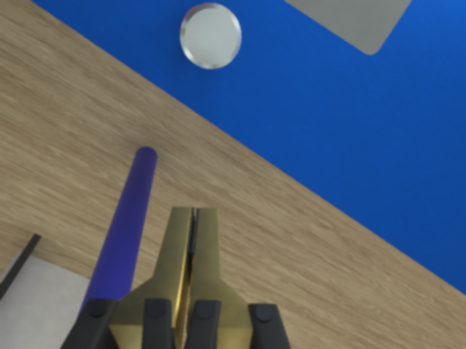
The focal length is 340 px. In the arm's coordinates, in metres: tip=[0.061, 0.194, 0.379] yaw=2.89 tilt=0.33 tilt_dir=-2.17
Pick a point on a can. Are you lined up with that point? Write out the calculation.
Can: pixel (210, 35)
Spot straight below the gripper: (190, 70)
Gap right in the picture ≈ 0.017 m
Gap up in the picture ≈ 0.051 m
Picture right, in the arm's axes = (cos(yaw), sin(yaw)) = (cos(2.89), sin(2.89)) = (-0.969, 0.249)
Picture up, in the arm's axes = (-sin(yaw), cos(yaw)) = (-0.249, -0.969)
Move = gap right × picture right + gap up × picture up = 0.017 × (-0.969, 0.249) + 0.051 × (-0.249, -0.969) = (-0.029, -0.045) m
Target = tip + move = (0.061, 0.194) + (-0.029, -0.045) = (0.032, 0.149) m
Distance to move = √((-0.029)² + (-0.045)²) = 0.054 m
Lined up (within 0.02 m)? 0.054 ≥ 0.02, so no
